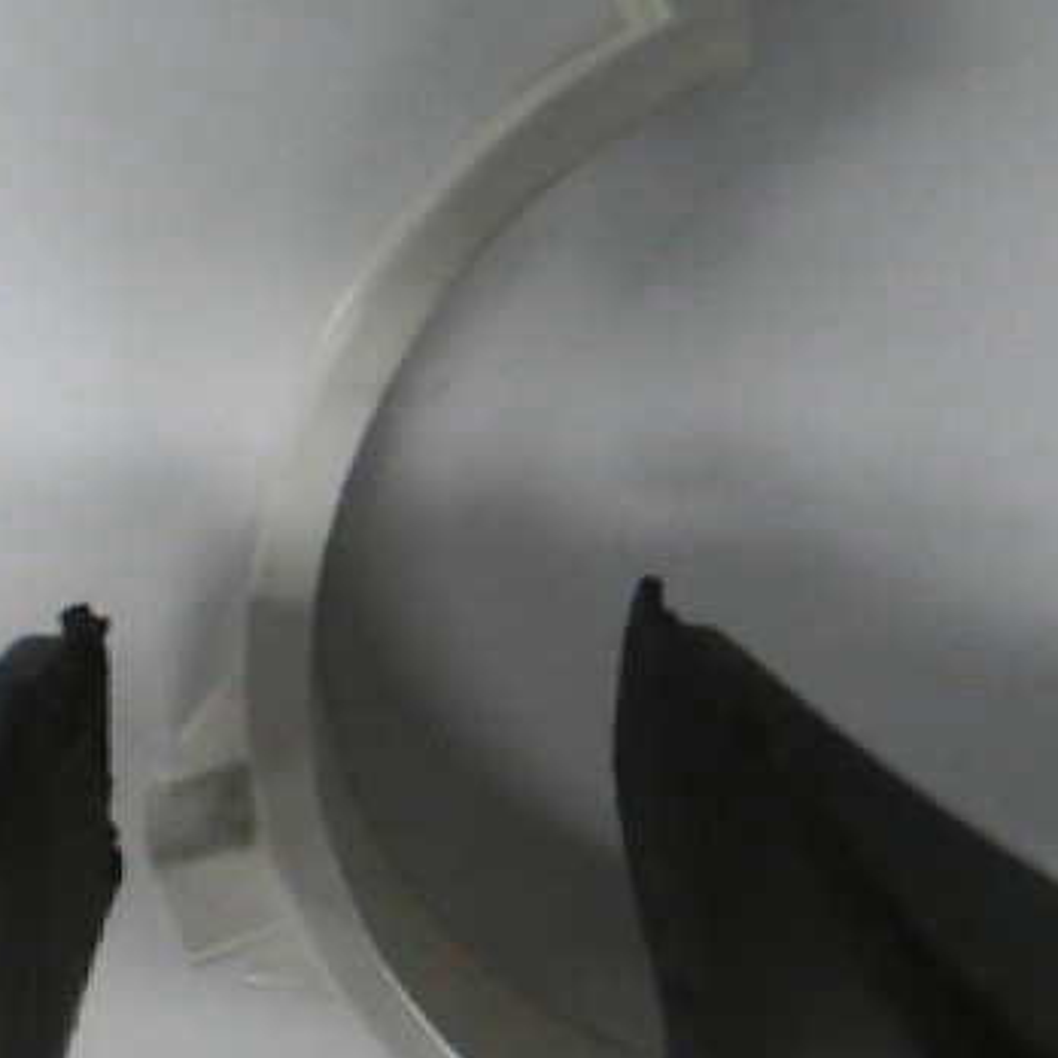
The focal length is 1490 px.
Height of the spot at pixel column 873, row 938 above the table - 6.9 cm
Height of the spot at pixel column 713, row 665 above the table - 3.5 cm
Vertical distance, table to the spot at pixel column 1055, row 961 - 7.3 cm
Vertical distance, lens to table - 13.9 cm
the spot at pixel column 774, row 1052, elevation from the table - 5.9 cm
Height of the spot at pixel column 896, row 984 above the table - 7.2 cm
